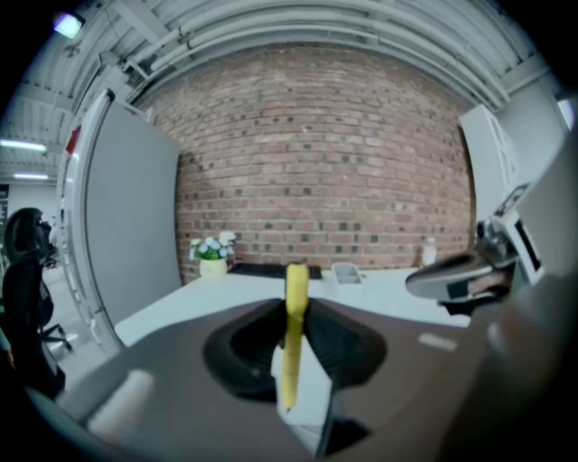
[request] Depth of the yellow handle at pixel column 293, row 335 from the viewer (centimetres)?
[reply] roughly 9.4 centimetres
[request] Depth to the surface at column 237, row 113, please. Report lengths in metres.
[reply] roughly 0.628 metres
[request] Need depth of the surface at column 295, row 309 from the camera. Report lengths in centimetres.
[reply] roughly 8.9 centimetres
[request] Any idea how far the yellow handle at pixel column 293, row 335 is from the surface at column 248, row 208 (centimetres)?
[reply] roughly 65.2 centimetres
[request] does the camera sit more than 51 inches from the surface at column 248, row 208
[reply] nope
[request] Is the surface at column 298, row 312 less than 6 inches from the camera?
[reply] yep
